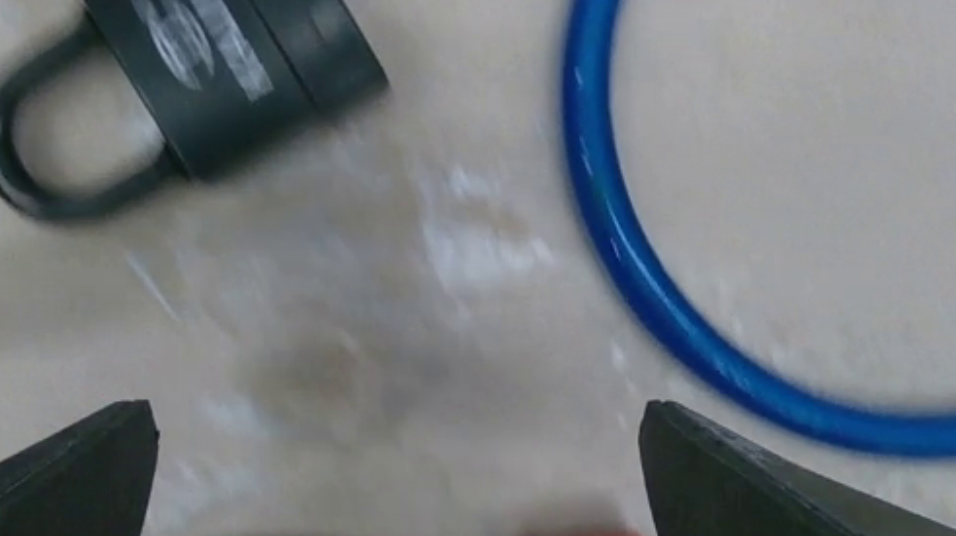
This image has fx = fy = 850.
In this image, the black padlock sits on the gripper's left.
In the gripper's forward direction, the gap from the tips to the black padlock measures 8 cm.
